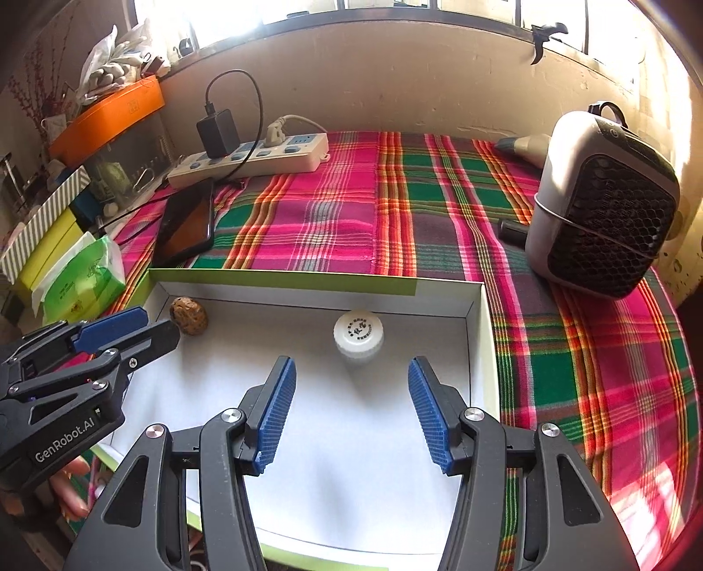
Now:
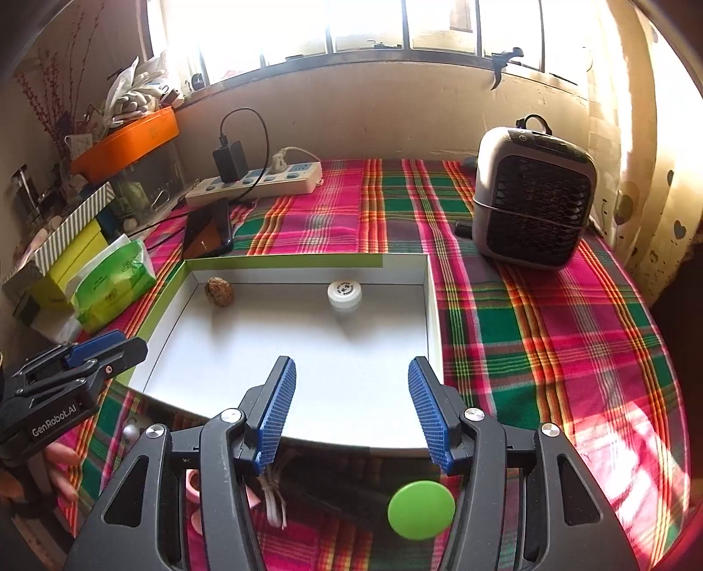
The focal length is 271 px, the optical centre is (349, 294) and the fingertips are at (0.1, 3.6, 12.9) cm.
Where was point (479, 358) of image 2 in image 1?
[529, 426]
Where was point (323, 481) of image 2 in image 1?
out of view
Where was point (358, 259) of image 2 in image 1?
[379, 282]
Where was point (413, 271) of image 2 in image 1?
[456, 303]
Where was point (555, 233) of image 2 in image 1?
[628, 260]
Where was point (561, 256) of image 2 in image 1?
[628, 288]
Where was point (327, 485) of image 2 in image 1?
out of view
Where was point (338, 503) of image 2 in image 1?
out of view
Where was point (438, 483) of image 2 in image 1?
out of view
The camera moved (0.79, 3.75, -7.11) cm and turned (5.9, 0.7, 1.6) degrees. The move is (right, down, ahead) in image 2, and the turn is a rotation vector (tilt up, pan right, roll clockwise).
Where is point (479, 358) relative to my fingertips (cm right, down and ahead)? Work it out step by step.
In image 1: (529, 426)
Lens distortion: too large to triangulate
Estimated depth ≈ 17.8 cm
Right of the camera ≈ 9.5 cm
Down from the camera ≈ 4.7 cm
Offset = (right, down, depth) - fingertips = (9.5, 4.7, 17.8) - (0.1, 3.6, 12.9) = (9.4, 1.1, 4.9) cm
Between the fingers? no
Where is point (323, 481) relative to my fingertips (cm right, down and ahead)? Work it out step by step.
In image 1: out of view, so can't triangulate
Estimated depth ≈ 11.8 cm
Right of the camera ≈ -1.4 cm
Down from the camera ≈ 9.8 cm
Offset = (right, down, depth) - fingertips = (-1.4, 9.8, 11.8) - (0.1, 3.6, 12.9) = (-1.5, 6.2, -1.1) cm
Between the fingers? no
